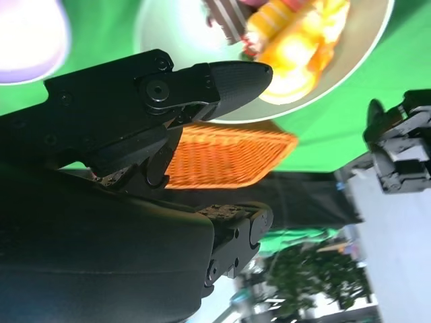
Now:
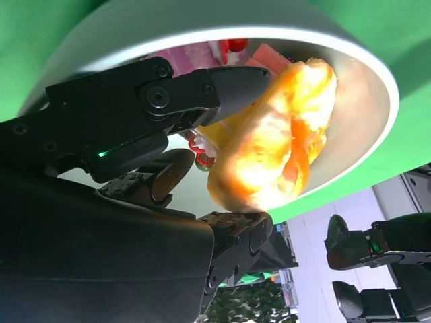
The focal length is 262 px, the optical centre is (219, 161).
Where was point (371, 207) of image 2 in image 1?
out of view
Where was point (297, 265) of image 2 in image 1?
[363, 221]
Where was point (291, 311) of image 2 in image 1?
[359, 265]
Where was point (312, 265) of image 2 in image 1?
[382, 232]
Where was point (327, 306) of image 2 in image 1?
[403, 273]
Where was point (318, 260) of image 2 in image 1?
[390, 226]
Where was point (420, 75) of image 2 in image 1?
out of view
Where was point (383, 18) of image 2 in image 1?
out of view
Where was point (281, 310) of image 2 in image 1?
[353, 283]
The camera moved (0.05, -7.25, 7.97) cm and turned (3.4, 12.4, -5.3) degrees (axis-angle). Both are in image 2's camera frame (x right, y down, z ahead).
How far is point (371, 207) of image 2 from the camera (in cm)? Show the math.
In image 1: out of view, so can't triangulate
Depth by eye ≈ 200.9 cm
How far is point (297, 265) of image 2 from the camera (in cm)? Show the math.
In image 1: (363, 221)
Lens distortion: small
With the camera's turn undone = (363, 221) rotated by (-3.4, -12.4, 5.3) degrees = (292, 241)
Parallax in y = 241 − 265 = -24 px
Pixels from centre = 241 − 161 = 80 px
Depth = (focal length × move down − pixels from centre × move ahead) / parallax = (262 × (-7.25) − 80 × 7.97) / (-24) = (-1899.5 − 637.6) / (-24) = -2537.1 / (-24) = 105.7 cm
